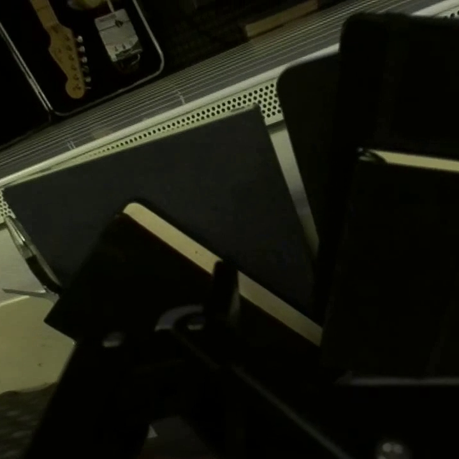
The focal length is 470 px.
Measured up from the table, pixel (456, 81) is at 17 mm.
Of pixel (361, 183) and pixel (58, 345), pixel (361, 183) is higher.
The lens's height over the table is 206 mm.
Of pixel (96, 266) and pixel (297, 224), pixel (297, 224) is lower.
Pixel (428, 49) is 18 mm above the table.
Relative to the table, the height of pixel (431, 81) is 18 mm.
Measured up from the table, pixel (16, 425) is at 32 mm.
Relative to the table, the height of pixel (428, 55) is 18 mm.
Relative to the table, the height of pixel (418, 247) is 33 mm.
